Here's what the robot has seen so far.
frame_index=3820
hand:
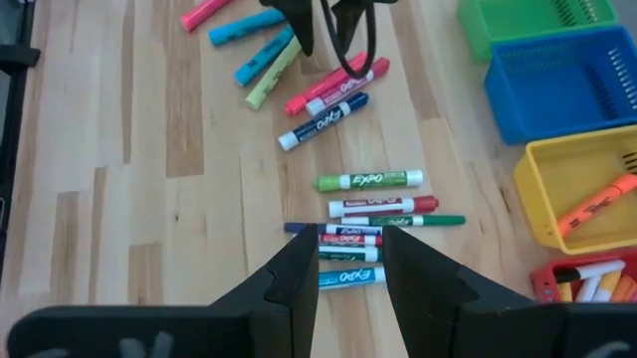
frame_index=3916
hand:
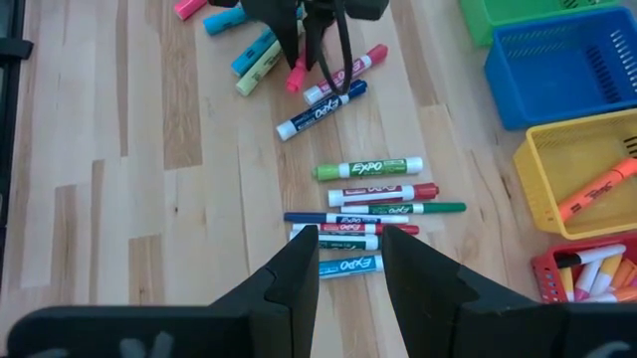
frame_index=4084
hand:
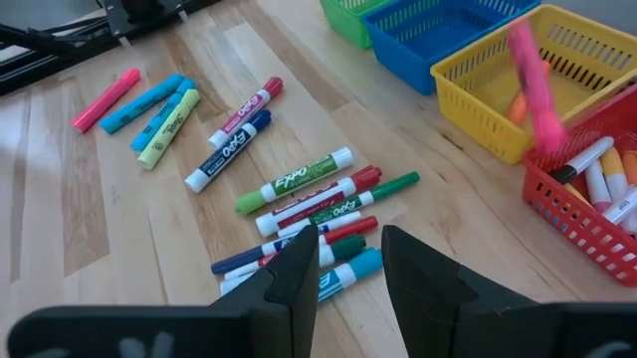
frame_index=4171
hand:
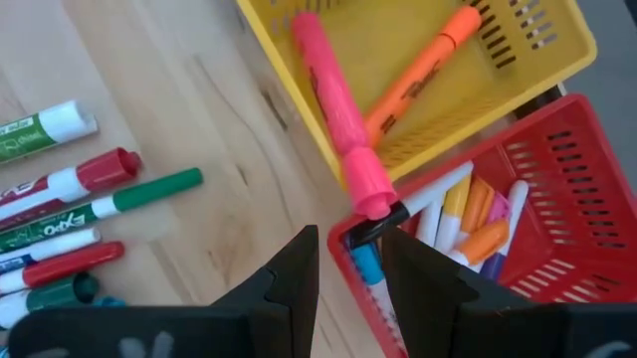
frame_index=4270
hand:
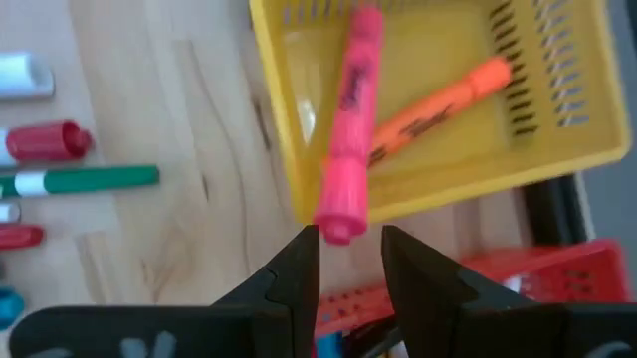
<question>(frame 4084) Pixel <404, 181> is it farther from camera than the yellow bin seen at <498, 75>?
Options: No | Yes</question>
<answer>No</answer>
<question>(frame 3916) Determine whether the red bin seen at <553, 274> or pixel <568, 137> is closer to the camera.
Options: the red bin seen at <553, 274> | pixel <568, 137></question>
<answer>the red bin seen at <553, 274></answer>
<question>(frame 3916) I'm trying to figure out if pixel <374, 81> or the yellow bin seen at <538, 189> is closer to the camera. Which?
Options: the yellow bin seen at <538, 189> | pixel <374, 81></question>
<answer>the yellow bin seen at <538, 189></answer>
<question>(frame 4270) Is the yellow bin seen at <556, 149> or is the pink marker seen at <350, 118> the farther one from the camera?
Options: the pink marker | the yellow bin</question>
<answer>the yellow bin</answer>
